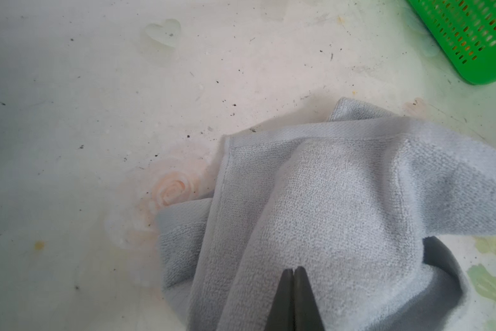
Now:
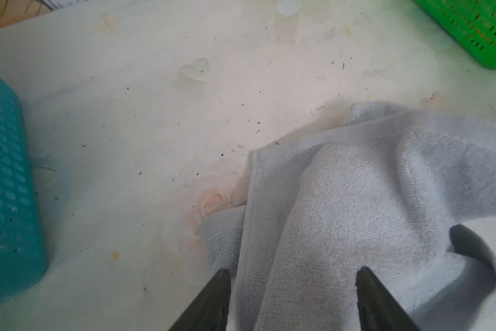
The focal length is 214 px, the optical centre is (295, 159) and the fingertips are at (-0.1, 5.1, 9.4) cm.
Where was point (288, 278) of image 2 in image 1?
[254, 293]
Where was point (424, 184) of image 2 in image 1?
[409, 196]
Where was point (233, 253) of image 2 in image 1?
[192, 252]
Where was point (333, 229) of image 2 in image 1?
[309, 237]
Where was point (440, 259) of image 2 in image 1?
[414, 274]
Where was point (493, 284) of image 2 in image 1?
[457, 298]
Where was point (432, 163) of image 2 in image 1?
[419, 175]
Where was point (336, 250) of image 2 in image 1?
[310, 262]
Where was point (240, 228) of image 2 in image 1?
[202, 225]
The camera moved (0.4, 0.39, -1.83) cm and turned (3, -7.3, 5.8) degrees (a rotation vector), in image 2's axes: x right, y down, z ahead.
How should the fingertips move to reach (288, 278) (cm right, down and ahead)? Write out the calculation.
In image 1: (254, 293)
Lens distortion: small
Corrected for the turn = (254, 293) rotated by (-3, 7.3, -5.8) degrees = (295, 310)
Parallax in y = 310 - 278 = 32 px
Pixels from centre = 310 - 159 = 151 px
Depth = (focal length · move down - pixels from centre · move ahead) / parallax = (214 · 0.39 - 151 · (-1.83)) / 32 = (83.46 - (-276.33)) / 32 = 359.79 / 32 = 11.2 cm
Right of the camera ≈ -0.3 cm
Down from the camera ≈ 5.8 cm
From the fingertips = (right, down, depth) - fingertips = (-0.3, 5.8, 11.2) - (-0.1, 5.1, 9.4) = (-0.2, 0.7, 1.8) cm
Is that point where the fingertips would close? maybe
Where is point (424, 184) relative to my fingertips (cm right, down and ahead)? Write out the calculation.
In image 1: (409, 196)
Lens distortion: small
Corrected for the turn = (409, 196) rotated by (-3, 7.3, -5.8) degrees = (452, 197)
Parallax in x = 452 - 424 = 28 px
Pixels from centre = 452 - 295 = 157 px
Depth = (focal length · move right - pixels from centre · move ahead) / parallax = (214 · 0.4 - 157 · (-1.83)) / 28 = (85.6 - (-287.31)) / 28 = 372.91 / 28 = 13.3 cm
Right of the camera = (x - centre x) · depth / focal length = (424 - 295) · 13.3 / 214 = 8.0 cm
Down from the camera = (y - centre y) · depth / focal length = (184 - 159) · 13.3 / 214 = 1.6 cm
From the fingertips = (right, down, depth) - fingertips = (8.0, 1.6, 13.3) - (-0.1, 5.1, 9.4) = (8.1, -3.5, 3.9) cm
Is that point where the fingertips would close? no
